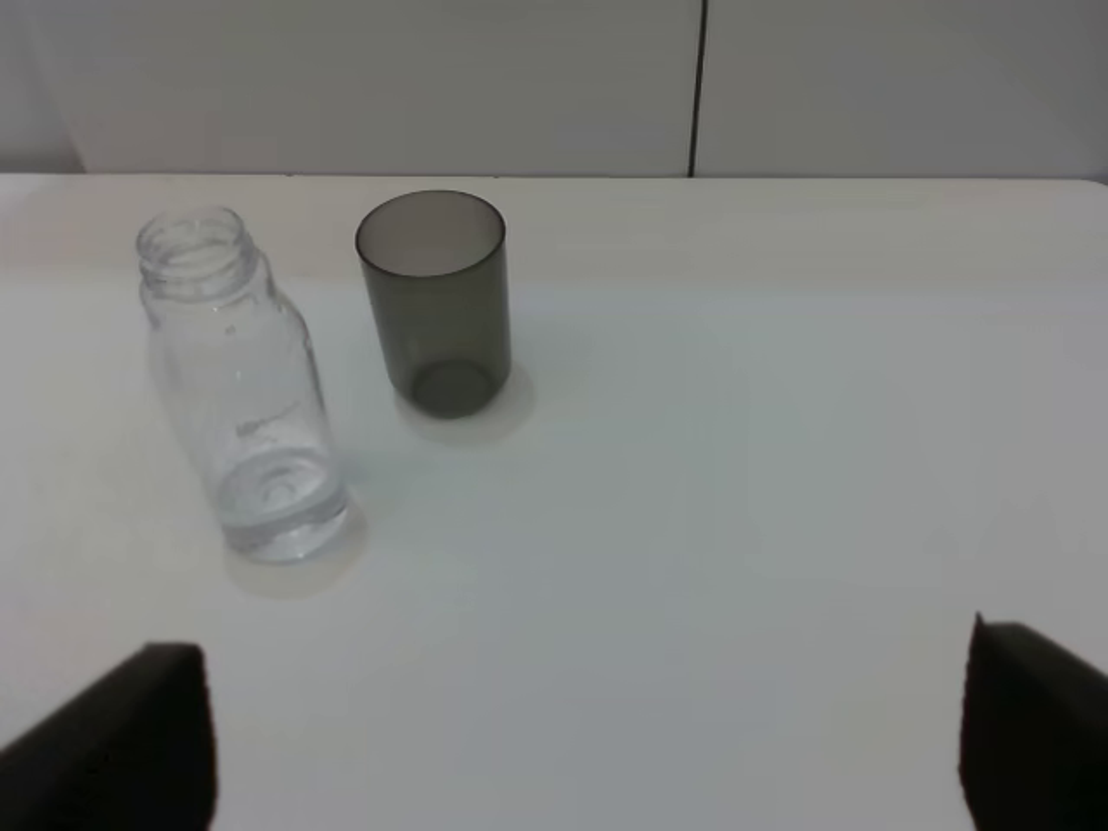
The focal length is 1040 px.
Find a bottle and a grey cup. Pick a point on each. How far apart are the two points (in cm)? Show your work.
Bottle: pixel (232, 362), depth ≈ 38.5 cm
Grey cup: pixel (428, 246), depth ≈ 51.9 cm
Difference across the image ≈ 8.6 cm
Depth difference = 51.9 - 38.5 = 13.4 cm
Straight-line distance = √(difference across the image² + depth difference²) = √(8.6² + 13.4²) = 15.9 cm
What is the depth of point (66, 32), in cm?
65.8
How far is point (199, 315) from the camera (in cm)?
37.4
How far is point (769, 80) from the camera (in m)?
0.658
